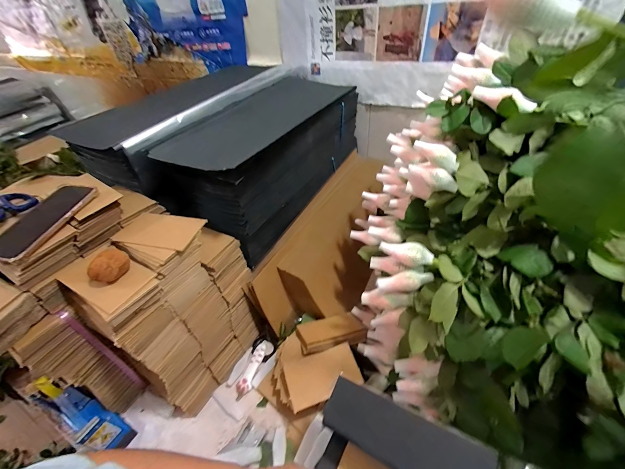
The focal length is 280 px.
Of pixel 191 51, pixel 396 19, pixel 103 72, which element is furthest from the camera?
pixel 103 72

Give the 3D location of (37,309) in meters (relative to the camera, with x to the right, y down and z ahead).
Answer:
(-0.427, 0.116, 0.432)

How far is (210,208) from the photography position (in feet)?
1.991

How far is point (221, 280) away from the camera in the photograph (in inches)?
21.77

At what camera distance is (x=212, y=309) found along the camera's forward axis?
1.789 ft

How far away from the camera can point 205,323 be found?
54.0 cm

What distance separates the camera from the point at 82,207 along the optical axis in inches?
18.41

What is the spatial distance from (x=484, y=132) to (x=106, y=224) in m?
0.636

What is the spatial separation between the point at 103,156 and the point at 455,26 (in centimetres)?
82.5

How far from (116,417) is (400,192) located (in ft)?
2.406

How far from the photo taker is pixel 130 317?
41.2 centimetres

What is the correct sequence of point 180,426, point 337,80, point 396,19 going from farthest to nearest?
1. point 337,80
2. point 396,19
3. point 180,426

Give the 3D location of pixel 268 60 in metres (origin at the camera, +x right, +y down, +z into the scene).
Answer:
(-0.161, -0.642, 1.031)

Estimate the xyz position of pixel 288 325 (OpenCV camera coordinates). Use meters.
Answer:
(-0.060, 0.231, 0.709)

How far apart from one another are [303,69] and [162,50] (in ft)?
2.660

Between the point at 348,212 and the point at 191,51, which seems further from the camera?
the point at 191,51

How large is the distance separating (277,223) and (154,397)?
1.573 feet

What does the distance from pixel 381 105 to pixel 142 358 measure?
2.805 feet

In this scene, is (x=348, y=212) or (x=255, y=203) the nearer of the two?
(x=255, y=203)

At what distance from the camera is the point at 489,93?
1.360 ft

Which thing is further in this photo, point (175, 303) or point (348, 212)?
point (348, 212)

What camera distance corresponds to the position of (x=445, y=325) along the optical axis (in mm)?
386

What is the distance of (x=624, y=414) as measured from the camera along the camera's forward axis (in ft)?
1.111
